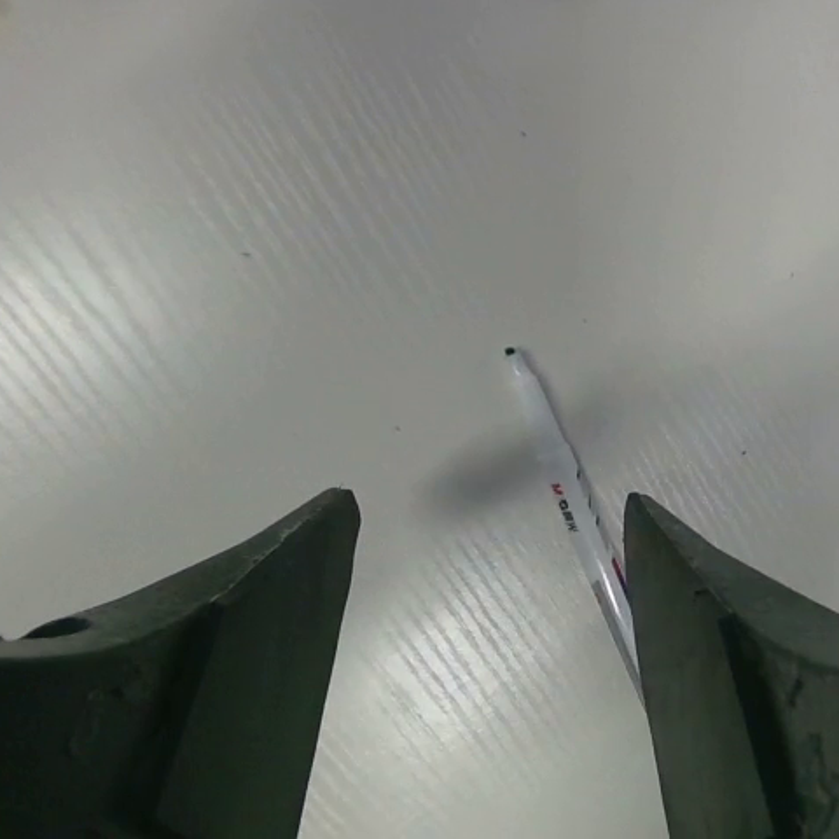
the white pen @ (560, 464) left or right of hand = right
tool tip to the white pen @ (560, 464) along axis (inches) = 1.4
